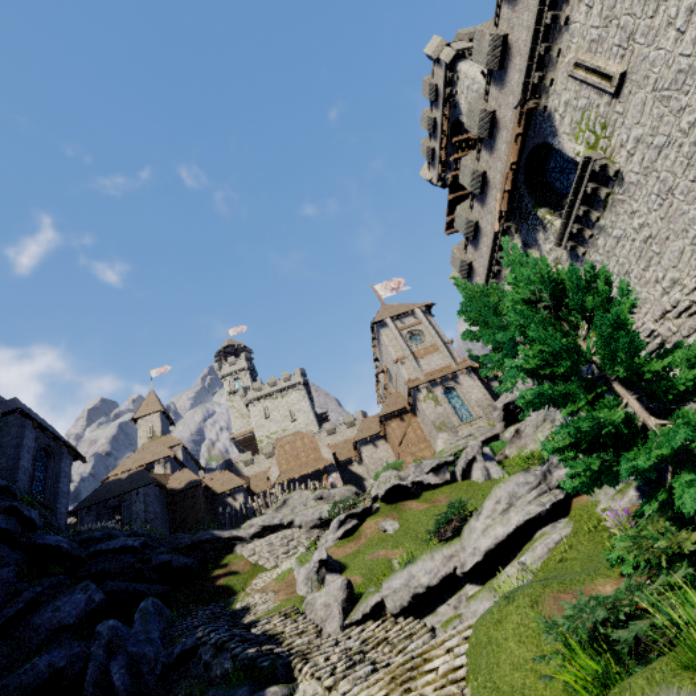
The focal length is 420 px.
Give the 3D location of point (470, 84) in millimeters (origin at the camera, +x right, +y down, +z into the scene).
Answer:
(8883, -19105, 30312)

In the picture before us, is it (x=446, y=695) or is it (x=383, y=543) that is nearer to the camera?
(x=446, y=695)

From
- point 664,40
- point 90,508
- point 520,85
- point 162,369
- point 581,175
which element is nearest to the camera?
point 664,40

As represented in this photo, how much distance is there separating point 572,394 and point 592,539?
453 centimetres

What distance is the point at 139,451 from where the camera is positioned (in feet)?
153

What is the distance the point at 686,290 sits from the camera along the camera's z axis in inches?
549

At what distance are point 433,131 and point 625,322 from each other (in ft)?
111

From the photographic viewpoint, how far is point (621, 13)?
13236 mm

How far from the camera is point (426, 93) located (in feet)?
113

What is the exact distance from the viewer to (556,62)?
636 inches

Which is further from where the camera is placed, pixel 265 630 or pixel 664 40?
pixel 265 630

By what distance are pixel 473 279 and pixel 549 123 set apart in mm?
11079

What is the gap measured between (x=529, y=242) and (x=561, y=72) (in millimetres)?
7497

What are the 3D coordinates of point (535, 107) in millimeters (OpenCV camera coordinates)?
(7756, -9933, 17334)

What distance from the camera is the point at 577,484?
7461mm

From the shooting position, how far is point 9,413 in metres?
26.5

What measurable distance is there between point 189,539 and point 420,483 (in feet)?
52.7

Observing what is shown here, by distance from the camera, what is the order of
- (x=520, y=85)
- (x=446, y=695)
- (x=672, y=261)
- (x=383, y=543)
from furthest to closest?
1. (x=383, y=543)
2. (x=520, y=85)
3. (x=672, y=261)
4. (x=446, y=695)

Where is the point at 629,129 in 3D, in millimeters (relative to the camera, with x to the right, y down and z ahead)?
(9581, -7457, 14278)

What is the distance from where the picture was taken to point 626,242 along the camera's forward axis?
52.2ft

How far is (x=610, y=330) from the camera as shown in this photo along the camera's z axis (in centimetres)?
739

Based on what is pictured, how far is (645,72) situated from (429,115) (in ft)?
82.0
